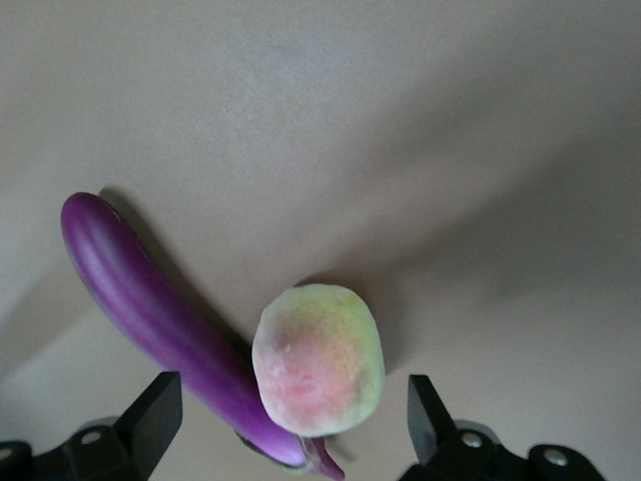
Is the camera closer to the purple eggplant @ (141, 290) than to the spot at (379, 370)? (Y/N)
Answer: N
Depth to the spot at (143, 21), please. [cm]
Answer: 20.3 cm
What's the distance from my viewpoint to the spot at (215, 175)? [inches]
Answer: 8.6 in
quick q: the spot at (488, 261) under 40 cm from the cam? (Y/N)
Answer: Y
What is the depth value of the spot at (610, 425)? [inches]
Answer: 8.6 in
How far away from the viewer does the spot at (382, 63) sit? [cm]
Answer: 18.7 cm
